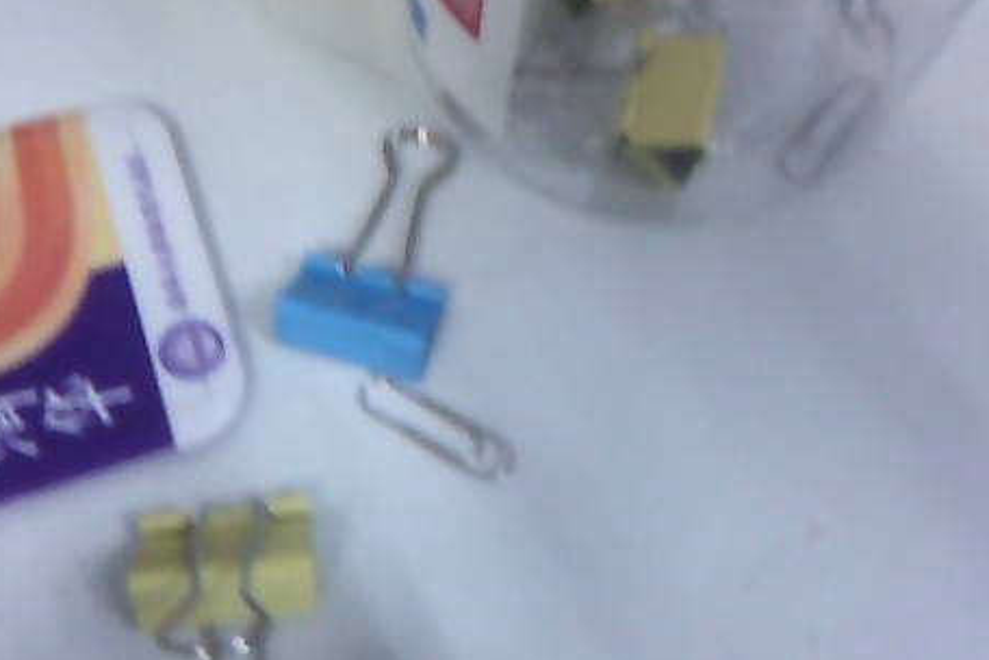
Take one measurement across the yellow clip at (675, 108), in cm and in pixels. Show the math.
Physical size: about 1.4 cm
Endpoints: (626, 101), (716, 114)
Size in pixels = sqrt((716 - 626)^2 + (114 - 101)^2) = 91 px
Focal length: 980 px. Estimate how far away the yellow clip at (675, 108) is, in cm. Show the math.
Distance = focal length * physical size / size in pixels = 980 * 1.4 / 91 = 15.1 cm
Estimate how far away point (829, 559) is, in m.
0.15
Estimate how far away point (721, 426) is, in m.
0.16
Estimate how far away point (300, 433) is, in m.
0.16
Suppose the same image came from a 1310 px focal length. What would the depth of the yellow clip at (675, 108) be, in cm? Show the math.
Distance = focal length * physical size / size in pixels = 1310 * 1.4 / 91 = 20.2 cm
